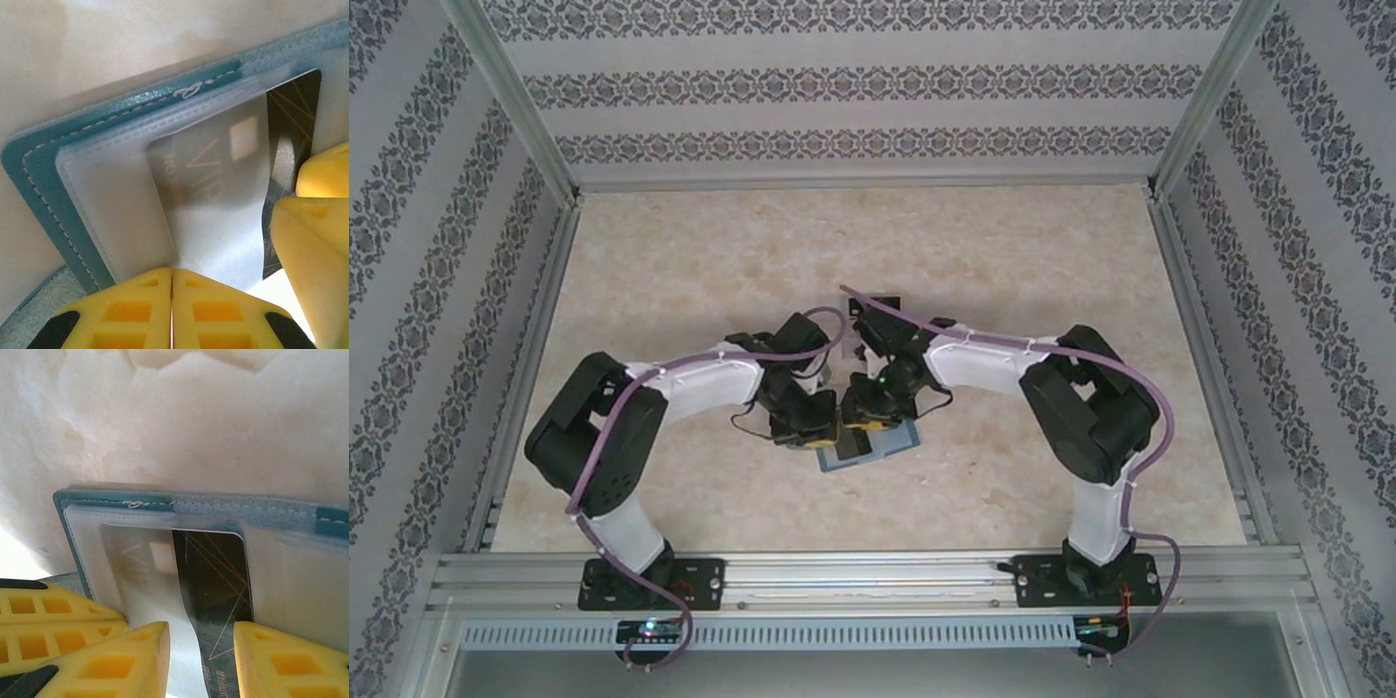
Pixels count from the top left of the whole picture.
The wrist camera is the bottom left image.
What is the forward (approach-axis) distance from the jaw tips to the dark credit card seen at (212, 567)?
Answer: 0.2in
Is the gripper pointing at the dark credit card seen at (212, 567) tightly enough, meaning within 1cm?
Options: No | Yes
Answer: No
